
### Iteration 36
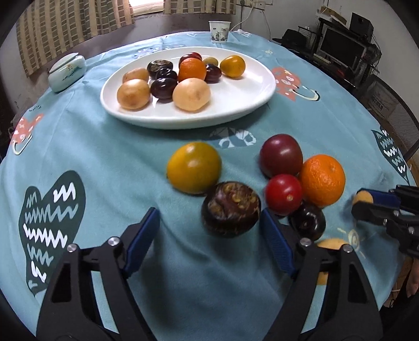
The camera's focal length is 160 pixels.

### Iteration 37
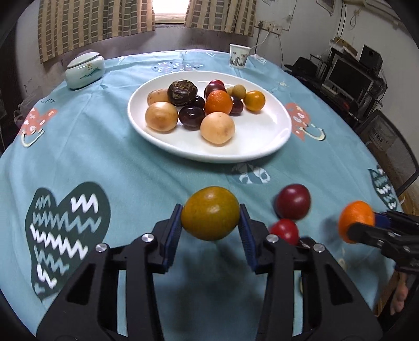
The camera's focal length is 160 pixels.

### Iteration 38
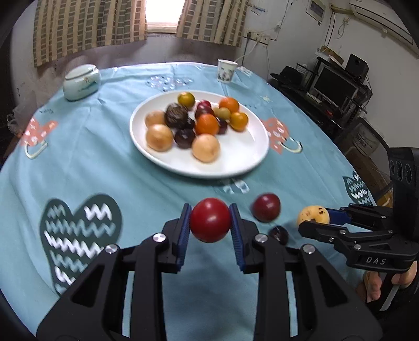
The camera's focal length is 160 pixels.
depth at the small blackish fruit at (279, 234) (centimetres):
18
